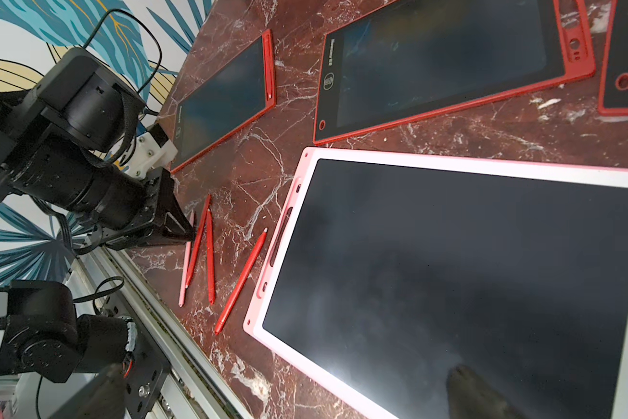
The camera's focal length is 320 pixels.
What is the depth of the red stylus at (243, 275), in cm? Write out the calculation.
True size ≈ 11.6 cm
Endpoints: (216, 333), (266, 229)
Apparent size = √((266 - 216)² + (333 - 229)²) = 115 px
Depth = focal length · true size / apparent size = 320 · 11.6 / 115 = 32.3 cm
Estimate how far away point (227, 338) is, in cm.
33.8
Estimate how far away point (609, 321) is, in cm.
17.1
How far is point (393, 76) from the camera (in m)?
0.314
